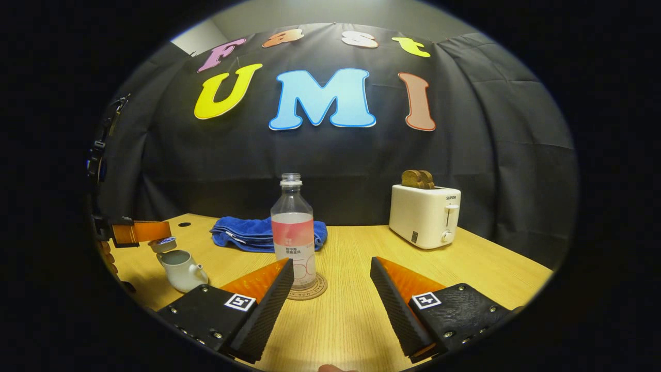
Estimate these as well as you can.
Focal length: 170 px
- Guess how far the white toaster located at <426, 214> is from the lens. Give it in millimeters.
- Estimated at 310 mm.
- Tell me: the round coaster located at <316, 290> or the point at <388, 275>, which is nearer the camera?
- I'd say the point at <388, 275>.
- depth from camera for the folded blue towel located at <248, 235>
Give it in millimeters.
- 335 mm, roughly.
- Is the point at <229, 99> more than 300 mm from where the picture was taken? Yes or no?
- yes
